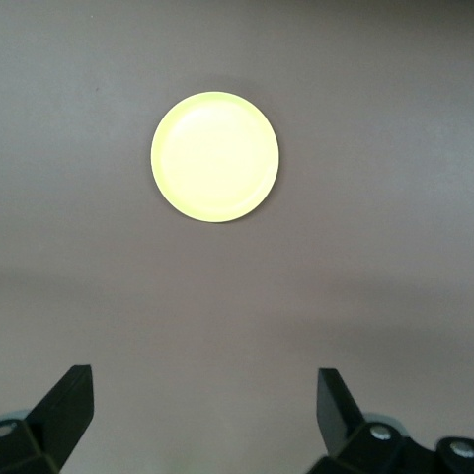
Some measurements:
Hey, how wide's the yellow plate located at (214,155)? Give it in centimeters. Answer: About 18.8 centimeters across.
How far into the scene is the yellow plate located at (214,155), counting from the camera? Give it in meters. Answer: About 0.568 meters from the camera.
